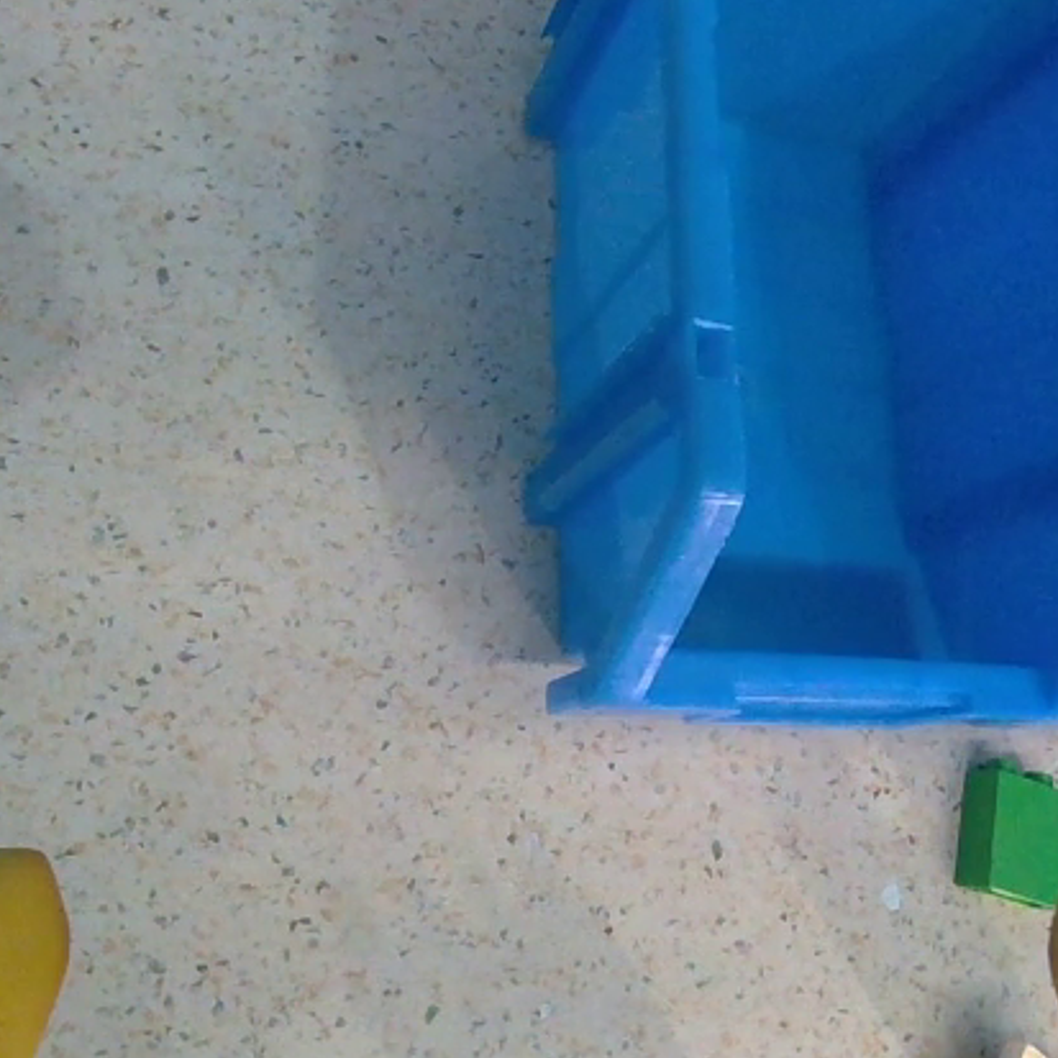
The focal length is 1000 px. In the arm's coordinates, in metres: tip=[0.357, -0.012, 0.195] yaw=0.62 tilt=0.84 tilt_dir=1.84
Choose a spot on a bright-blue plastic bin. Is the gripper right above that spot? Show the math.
Bright-blue plastic bin: pixel (908, 449)
Where the gripper would land: (302, 873)
Error right in the picture ≈ 0.198 m
Error up in the picture ≈ 0.145 m
Picture right, in the arm's axes = (cos(yaw), sin(yaw)) = (cos(0.62), sin(0.62)) = (0.814, 0.581)
Picture up, in the arm's axes = (-sin(yaw), cos(yaw)) = (-0.581, 0.814)
Move = error right × picture right + error up × picture up = 0.198 × (0.814, 0.581) + 0.145 × (-0.581, 0.814) = (0.077, 0.233) m
Target = tip + move = (0.357, -0.012) + (0.077, 0.233) = (0.434, 0.221) m
Length of the move = √(0.077² + 0.233²) = 0.245 m
Lined up (within 0.02 m)? 0.245 ≥ 0.02, so no
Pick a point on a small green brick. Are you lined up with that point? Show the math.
Small green brick: pixel (1015, 815)
Where the gripper would land: (302, 873)
Error right in the picture ≈ 0.222 m
Error up in the picture ≈ 0.018 m
Picture right, in the arm's axes = (cos(yaw), sin(yaw)) = (cos(0.62), sin(0.62)) = (0.814, 0.581)
Picture up, in the arm's axes = (-sin(yaw), cos(yaw)) = (-0.581, 0.814)
Move = error right × picture right + error up × picture up = 0.222 × (0.814, 0.581) + 0.018 × (-0.581, 0.814) = (0.170, 0.144) m
Target = tip + move = (0.357, -0.012) + (0.170, 0.144) = (0.527, 0.132) m
Length of the move = √(0.170² + 0.144²) = 0.223 m
Lined up (within 0.02 m)? 0.223 ≥ 0.02, so no
